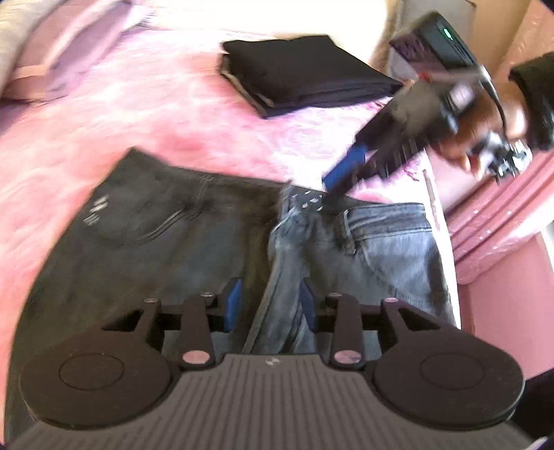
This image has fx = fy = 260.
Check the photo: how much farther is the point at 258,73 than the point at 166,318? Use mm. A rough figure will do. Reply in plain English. 263 mm behind.
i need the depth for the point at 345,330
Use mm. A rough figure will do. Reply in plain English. That's 75 mm.
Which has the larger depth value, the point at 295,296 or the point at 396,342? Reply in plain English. The point at 295,296 sits farther back.
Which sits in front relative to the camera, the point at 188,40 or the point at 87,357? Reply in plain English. The point at 87,357 is nearer the lens.
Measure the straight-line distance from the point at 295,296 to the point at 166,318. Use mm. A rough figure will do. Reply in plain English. Straight line: 146 mm.
